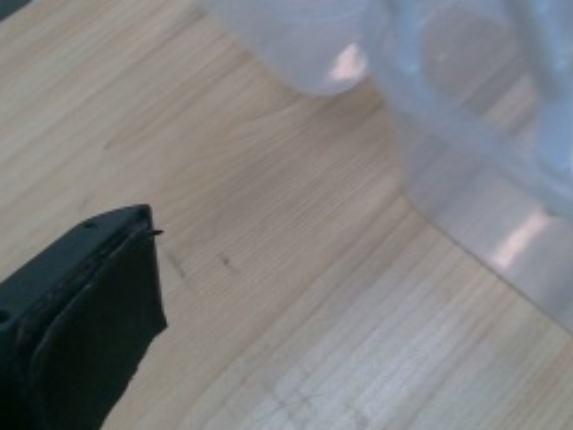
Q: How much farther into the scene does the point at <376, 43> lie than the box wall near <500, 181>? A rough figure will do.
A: Depth difference is 0.06m.
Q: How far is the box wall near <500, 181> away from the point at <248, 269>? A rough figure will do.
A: About 0.13m, straight-line.
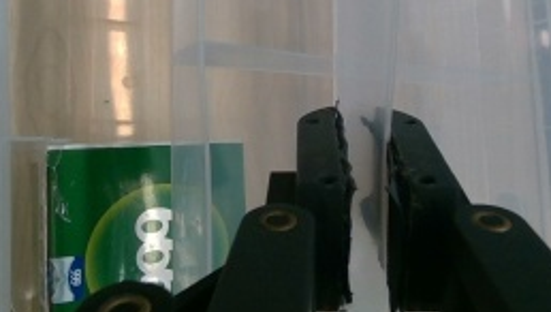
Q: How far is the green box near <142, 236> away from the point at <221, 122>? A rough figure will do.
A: About 0.09m, straight-line.
